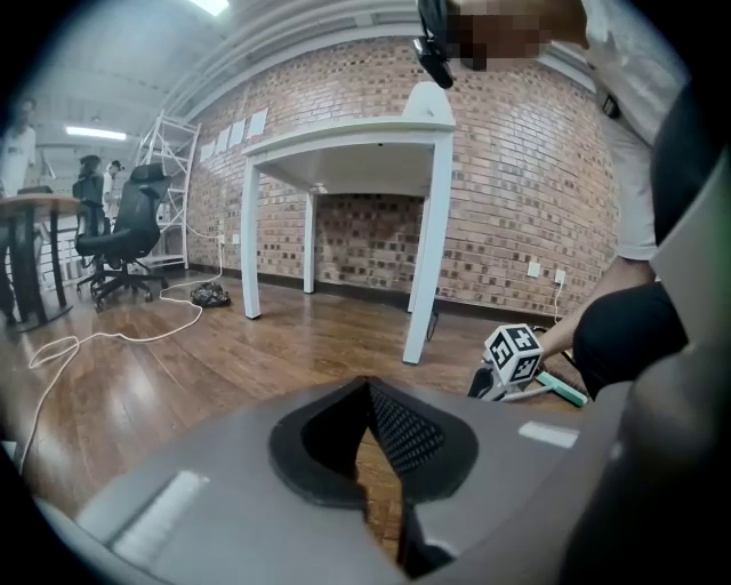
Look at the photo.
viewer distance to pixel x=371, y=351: 604 millimeters
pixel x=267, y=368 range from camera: 452 millimeters
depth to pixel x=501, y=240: 869 millimeters
